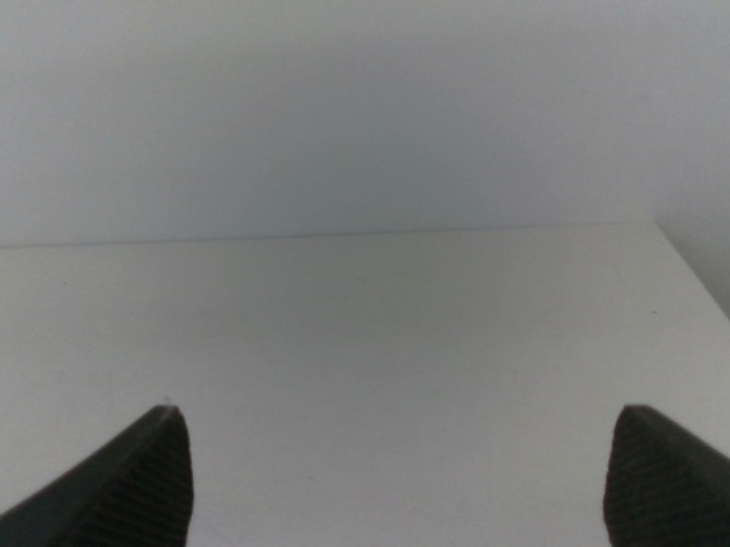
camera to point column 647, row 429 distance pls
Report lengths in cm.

~10.5 cm

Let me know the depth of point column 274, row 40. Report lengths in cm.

~57.1 cm

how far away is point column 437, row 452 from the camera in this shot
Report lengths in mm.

~380 mm

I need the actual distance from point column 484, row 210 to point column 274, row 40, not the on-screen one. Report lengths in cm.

~24.0 cm

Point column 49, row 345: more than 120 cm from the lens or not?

No

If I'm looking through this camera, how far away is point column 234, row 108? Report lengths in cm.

~59.9 cm

